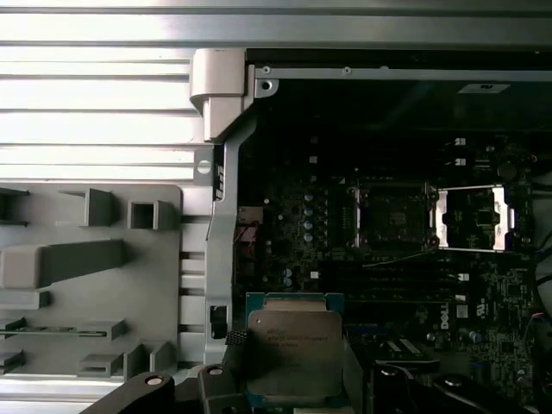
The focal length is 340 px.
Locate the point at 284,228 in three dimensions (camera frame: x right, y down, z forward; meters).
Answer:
(0.010, 0.019, 0.355)

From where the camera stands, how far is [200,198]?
0.38m

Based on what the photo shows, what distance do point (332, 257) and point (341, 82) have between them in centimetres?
18.9

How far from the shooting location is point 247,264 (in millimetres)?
339

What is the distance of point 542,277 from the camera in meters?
0.36

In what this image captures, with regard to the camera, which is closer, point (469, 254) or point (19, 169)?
point (469, 254)

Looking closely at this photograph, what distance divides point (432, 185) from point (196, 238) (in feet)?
0.84

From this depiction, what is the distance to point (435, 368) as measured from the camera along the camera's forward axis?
28.1cm

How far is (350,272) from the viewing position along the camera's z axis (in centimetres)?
35.0

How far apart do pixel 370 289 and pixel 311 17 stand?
307mm

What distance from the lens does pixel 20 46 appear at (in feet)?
1.28

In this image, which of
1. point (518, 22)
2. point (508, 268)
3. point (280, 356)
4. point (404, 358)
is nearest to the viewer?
point (280, 356)

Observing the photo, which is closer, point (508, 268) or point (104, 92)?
point (508, 268)

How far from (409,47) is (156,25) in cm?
28.9

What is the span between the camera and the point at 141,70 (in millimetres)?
387

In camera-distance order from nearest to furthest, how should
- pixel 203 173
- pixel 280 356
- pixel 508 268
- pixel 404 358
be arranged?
pixel 280 356 < pixel 203 173 < pixel 404 358 < pixel 508 268

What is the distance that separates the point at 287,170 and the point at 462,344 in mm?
254

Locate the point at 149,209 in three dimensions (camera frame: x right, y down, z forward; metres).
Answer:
(-0.130, -0.001, 0.357)

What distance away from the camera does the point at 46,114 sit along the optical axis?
1.270ft

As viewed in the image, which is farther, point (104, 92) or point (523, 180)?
point (104, 92)

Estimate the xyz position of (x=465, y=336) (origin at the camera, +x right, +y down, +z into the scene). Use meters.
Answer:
(0.196, 0.130, 0.348)

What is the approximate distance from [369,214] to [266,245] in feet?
0.36

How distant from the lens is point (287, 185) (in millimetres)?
357
